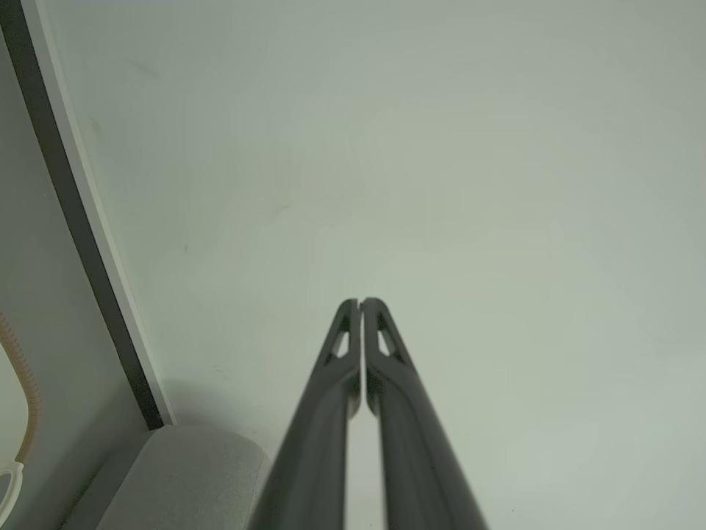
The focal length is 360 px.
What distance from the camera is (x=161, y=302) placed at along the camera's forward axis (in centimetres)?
69.3

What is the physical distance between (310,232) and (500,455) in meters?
0.735

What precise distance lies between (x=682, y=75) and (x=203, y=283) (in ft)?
2.733

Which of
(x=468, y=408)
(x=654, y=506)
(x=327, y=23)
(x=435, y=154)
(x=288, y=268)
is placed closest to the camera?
(x=327, y=23)

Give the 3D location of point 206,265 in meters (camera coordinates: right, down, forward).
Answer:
(-0.268, 0.001, 0.655)

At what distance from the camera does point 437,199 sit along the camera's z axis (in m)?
0.594

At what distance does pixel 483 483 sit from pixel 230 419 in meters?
0.677

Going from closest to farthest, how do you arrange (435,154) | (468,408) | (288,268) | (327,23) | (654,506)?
(327,23), (435,154), (288,268), (468,408), (654,506)

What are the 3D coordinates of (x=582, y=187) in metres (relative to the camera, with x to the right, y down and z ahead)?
(0.372, -0.126, 0.579)

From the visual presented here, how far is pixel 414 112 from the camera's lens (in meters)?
0.537

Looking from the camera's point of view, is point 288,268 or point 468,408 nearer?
point 288,268

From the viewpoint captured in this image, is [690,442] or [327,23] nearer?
[327,23]

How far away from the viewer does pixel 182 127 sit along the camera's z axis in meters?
0.552

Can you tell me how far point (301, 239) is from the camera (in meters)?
0.629

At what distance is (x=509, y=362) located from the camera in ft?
2.430

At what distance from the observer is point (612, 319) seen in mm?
686

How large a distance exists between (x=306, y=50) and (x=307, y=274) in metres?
0.350

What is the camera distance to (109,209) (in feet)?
2.008

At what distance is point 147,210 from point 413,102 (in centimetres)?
46.8

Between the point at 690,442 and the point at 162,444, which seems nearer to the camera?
the point at 162,444

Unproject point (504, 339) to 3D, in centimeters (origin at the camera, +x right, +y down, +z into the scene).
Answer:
(30.6, 15.1, 71.6)

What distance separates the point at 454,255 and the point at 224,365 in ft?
1.727

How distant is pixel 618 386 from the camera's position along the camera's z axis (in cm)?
75.9
